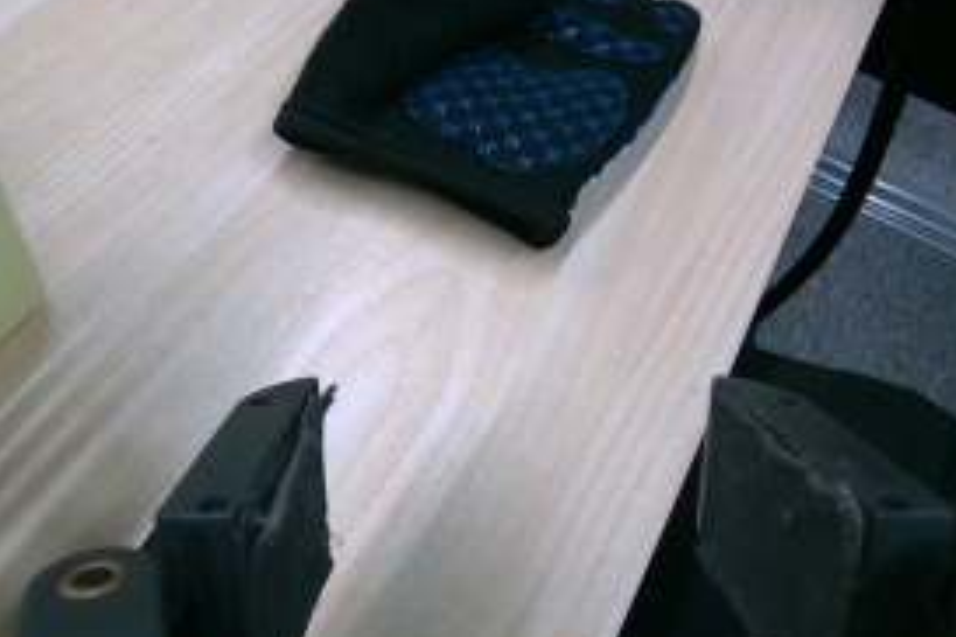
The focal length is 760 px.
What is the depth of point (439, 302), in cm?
16.2
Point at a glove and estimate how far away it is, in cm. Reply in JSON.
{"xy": [495, 64], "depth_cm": 18.9}
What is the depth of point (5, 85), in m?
0.175
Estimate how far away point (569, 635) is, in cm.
13.2
